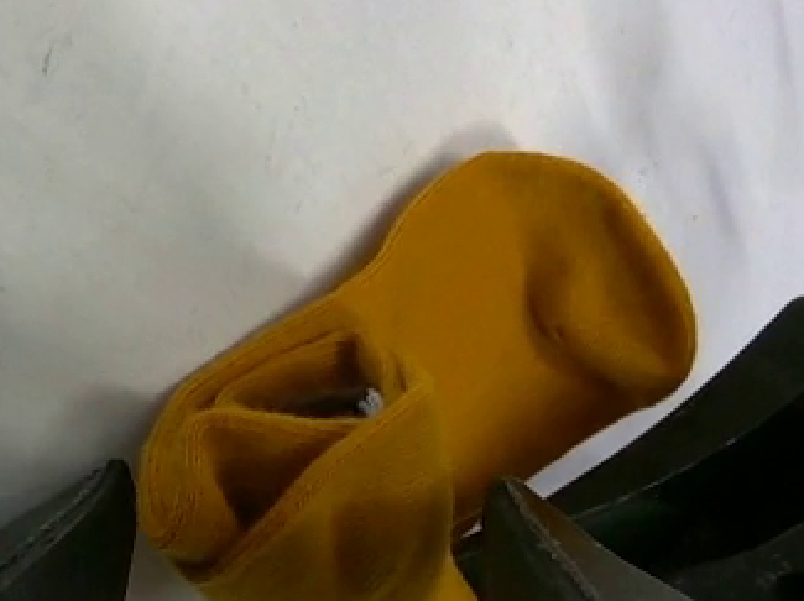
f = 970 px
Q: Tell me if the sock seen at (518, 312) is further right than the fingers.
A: yes
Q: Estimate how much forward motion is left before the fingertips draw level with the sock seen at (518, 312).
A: ~66 millimeters
